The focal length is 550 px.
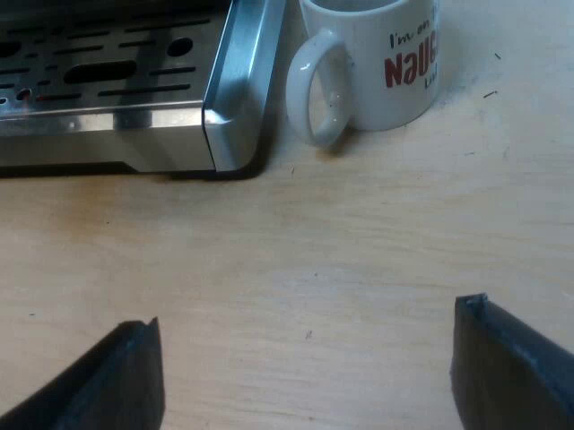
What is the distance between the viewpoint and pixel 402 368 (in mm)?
284

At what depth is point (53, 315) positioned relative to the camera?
0.350 metres

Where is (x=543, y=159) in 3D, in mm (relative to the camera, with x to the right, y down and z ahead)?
(149, -39, 333)

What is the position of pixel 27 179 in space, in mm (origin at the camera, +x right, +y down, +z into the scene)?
(-204, -35, 422)

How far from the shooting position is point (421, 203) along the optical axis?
1.098 ft

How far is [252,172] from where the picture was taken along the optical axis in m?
0.378

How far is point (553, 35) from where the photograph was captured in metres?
0.384

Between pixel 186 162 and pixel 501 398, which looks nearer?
pixel 501 398

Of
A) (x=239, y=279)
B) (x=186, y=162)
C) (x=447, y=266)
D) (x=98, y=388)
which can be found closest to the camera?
(x=98, y=388)

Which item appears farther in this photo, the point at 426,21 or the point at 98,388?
the point at 426,21

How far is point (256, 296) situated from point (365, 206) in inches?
3.45

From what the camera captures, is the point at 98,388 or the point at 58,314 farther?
the point at 58,314

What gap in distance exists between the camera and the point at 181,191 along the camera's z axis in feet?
1.255

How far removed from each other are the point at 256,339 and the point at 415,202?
127mm

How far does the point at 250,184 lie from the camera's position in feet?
1.222

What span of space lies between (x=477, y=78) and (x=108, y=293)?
0.284 m

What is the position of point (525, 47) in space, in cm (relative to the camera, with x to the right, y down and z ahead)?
(16.0, -12.3, 38.4)

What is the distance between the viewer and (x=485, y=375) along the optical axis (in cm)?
9.3

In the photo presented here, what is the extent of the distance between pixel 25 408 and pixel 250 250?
10.54 inches

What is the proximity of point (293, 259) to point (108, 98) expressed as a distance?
163 mm

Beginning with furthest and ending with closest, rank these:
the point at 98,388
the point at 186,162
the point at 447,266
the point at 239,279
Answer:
1. the point at 186,162
2. the point at 239,279
3. the point at 447,266
4. the point at 98,388

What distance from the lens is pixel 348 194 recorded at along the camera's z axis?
0.350 metres

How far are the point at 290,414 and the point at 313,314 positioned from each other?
5.5 cm
